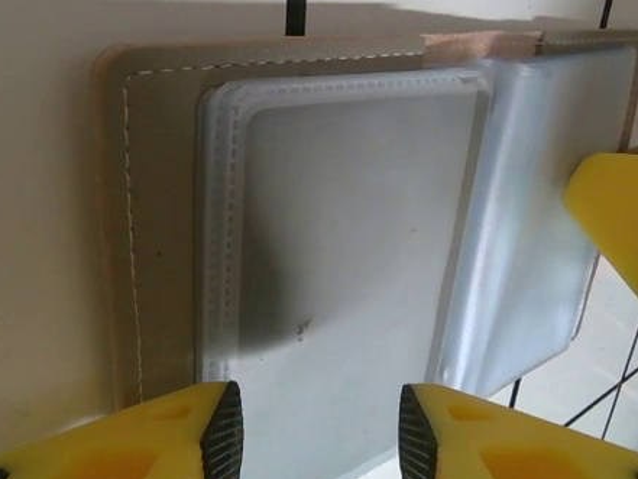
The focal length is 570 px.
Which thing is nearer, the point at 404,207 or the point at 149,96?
the point at 149,96

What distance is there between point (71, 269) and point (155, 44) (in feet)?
0.113

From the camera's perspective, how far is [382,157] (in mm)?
100

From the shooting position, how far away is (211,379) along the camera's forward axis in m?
0.097

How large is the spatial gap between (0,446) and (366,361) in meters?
0.067

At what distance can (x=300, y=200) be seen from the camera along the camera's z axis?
92mm

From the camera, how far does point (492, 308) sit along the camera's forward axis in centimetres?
14.5

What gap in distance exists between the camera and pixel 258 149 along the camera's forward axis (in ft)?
0.274

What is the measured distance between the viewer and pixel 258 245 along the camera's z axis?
91mm

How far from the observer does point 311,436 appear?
0.118 meters

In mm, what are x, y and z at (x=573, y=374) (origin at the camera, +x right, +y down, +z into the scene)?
(101, 53, 231)

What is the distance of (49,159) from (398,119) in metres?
0.056

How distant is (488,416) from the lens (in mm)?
78

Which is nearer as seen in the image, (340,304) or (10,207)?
(10,207)

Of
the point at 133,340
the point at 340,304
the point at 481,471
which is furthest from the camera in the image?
the point at 340,304

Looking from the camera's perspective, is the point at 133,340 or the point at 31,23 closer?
the point at 31,23

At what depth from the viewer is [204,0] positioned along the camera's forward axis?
79 millimetres

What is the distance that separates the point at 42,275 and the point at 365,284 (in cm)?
5.7

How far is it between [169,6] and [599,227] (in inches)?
4.11

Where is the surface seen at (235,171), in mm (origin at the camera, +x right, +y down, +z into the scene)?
(-12, -10, 83)

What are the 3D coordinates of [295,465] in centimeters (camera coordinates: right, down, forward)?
(-0.5, 4.6, 11.9)

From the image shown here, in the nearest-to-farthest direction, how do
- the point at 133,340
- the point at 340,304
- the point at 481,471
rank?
the point at 481,471 → the point at 133,340 → the point at 340,304
